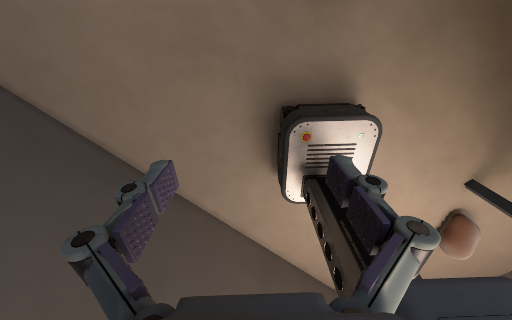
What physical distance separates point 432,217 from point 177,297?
1738 mm

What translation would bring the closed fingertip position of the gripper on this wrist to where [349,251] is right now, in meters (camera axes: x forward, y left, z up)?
(0.448, -0.282, -0.266)

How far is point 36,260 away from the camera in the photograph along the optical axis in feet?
2.116

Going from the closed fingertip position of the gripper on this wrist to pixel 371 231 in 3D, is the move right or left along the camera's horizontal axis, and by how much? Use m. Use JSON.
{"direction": "right", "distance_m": 0.056}

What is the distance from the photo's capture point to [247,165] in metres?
1.176

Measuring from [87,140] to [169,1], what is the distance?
81.8 cm

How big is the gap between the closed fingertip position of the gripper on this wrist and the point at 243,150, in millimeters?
989

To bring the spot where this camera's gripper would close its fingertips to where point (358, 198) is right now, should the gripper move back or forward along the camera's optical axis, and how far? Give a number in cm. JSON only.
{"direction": "back", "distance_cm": 4.0}

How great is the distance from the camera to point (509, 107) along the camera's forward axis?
3.387 feet

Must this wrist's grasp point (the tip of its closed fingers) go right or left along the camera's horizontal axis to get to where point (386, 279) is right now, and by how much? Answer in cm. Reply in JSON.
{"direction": "right", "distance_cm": 4.5}

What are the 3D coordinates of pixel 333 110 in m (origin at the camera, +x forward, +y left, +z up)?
(0.843, -0.332, 0.212)

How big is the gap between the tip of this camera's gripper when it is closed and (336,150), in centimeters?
79.9

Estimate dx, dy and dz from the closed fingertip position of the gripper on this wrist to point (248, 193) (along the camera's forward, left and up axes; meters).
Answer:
(1.144, 0.046, -0.211)

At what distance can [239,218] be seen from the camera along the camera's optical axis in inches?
54.95

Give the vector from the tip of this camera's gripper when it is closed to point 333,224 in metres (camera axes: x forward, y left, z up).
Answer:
(0.539, -0.270, -0.215)

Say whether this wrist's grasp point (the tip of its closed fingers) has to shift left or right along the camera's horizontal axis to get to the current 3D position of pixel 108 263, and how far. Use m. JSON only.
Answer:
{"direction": "left", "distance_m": 0.049}

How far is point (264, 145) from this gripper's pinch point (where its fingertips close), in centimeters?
97.7

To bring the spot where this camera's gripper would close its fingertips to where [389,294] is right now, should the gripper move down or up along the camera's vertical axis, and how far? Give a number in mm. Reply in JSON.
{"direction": "down", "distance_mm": 36}

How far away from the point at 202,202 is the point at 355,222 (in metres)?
1.302

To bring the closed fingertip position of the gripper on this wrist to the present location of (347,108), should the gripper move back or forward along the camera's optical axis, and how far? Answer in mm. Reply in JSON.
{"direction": "forward", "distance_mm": 728}
